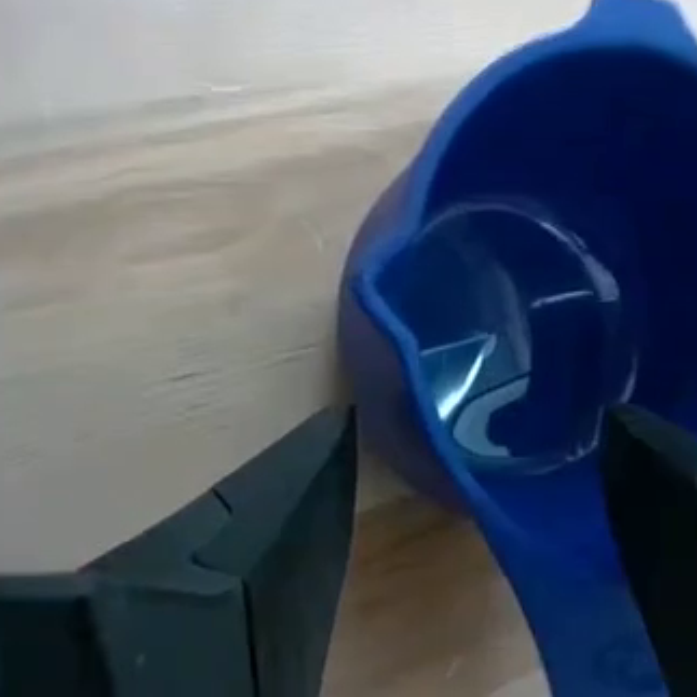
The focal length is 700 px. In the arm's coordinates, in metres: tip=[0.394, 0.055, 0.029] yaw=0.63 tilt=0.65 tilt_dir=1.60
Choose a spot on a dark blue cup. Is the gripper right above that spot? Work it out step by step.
Dark blue cup: pixel (598, 264)
Spot straight below the gripper: (416, 437)
Offset right in the image ~ 0.041 m
Offset up in the image ~ 0.038 m
Image right, in the arm's axes = (cos(yaw), sin(yaw)) = (cos(0.63), sin(0.63)) = (0.808, 0.589)
Image up, in the arm's axes = (-sin(yaw), cos(yaw)) = (-0.589, 0.808)
Move = offset right * image right + offset up * image up = 0.041 * (0.808, 0.589) + 0.038 * (-0.589, 0.808) = (0.011, 0.055) m
Target = tip + move = (0.394, 0.055) + (0.011, 0.055) = (0.405, 0.110) m
Distance to move = sqrt(0.011**2 + 0.055**2) = 0.056 m
Lined up (within 0.02 m)? 0.056 >= 0.02, so no
